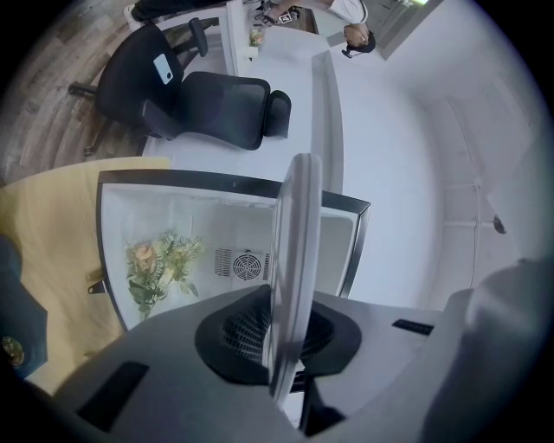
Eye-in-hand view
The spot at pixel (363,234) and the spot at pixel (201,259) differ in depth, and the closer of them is the spot at pixel (363,234).
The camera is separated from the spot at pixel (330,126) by 0.788 meters.
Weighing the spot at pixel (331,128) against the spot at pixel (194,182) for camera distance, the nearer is the spot at pixel (194,182).
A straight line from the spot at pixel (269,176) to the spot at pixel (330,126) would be 0.610 meters long.
